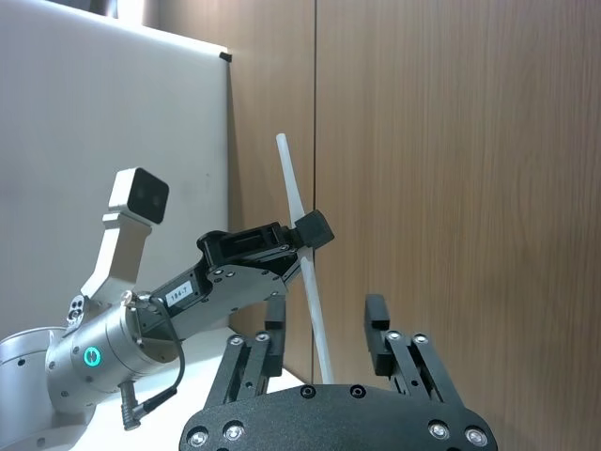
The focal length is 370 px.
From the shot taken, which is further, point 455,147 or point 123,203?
point 455,147

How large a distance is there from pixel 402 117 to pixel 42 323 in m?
0.74

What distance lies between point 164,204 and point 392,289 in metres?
0.31

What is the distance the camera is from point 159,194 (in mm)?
325

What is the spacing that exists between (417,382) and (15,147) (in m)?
0.77

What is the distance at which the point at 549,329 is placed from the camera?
1.093 feet

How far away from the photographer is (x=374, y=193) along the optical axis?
0.51 m

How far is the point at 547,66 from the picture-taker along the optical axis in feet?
1.06

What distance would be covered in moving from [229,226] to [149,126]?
28.6 centimetres

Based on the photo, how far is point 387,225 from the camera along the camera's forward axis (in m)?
0.49

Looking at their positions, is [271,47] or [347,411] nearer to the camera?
[347,411]

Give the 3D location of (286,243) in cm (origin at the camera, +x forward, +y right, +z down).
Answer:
(22.7, -0.9, 1.1)

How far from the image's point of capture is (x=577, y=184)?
0.31 meters

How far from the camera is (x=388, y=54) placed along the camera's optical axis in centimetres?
47.0

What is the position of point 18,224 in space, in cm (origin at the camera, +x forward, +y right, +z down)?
(65.9, -51.2, -0.3)

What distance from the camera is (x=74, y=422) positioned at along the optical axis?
0.26 m

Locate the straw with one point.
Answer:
[289,183]
